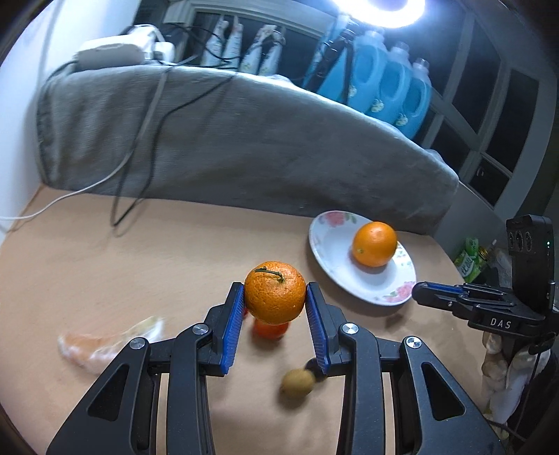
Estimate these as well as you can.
How far back from the lens is the flowered white plate at (387, 285)?
278 millimetres
Give your best guess for how wide the large orange at (274, 286) is.
34 millimetres
